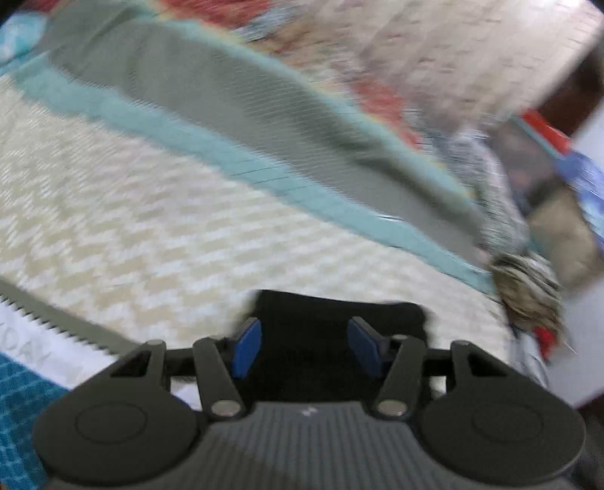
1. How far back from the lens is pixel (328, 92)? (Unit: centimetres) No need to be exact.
Close to 59 centimetres.
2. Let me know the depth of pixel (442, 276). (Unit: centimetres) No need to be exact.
It's roughly 54 centimetres from the lens.
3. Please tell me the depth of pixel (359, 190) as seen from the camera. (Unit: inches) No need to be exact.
About 22 inches.
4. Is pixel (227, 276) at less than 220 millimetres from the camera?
No
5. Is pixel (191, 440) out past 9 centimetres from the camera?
No
